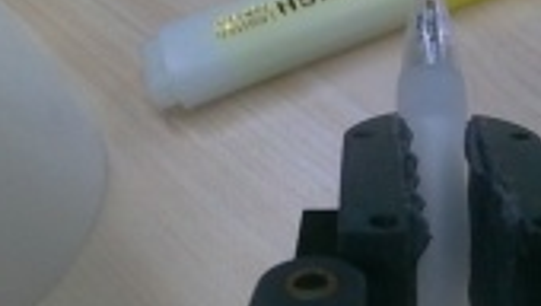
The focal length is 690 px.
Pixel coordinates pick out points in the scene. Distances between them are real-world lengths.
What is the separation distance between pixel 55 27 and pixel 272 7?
0.260 feet

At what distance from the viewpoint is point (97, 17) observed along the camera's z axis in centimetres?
22.6

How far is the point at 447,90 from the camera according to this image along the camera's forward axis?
4.69 inches

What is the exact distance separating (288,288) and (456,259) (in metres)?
0.035

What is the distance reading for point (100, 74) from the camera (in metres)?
0.212

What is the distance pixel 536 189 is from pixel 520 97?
0.094 m

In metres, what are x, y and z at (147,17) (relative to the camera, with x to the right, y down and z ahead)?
(-0.037, -0.042, 0.219)

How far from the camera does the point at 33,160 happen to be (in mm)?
161

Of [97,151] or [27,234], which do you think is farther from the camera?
[97,151]

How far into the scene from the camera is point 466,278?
0.095m

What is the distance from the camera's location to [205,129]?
19.2 cm

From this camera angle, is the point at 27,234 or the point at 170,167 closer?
the point at 27,234

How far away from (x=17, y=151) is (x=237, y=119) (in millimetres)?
57

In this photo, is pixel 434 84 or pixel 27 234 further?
pixel 27 234

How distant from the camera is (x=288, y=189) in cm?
17.5

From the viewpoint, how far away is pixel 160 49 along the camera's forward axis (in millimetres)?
189

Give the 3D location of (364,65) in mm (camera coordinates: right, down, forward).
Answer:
(26, -24, 187)
